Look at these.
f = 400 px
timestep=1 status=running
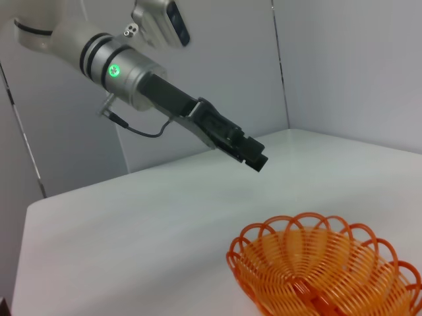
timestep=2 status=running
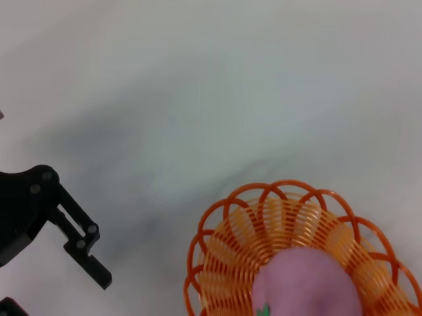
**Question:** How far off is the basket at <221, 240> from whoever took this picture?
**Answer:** 270mm

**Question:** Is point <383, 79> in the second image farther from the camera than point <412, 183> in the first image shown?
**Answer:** no

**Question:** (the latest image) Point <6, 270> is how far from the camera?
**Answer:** 328mm

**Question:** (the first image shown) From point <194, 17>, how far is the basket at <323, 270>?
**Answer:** 635mm

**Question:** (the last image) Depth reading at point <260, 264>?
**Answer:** 270mm

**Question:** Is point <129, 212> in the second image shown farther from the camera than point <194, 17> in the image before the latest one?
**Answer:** no

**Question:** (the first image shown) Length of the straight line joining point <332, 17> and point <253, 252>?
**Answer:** 526mm

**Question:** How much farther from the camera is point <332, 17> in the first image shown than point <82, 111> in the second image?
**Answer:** 330mm

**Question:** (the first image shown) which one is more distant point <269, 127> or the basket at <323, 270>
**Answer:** point <269, 127>

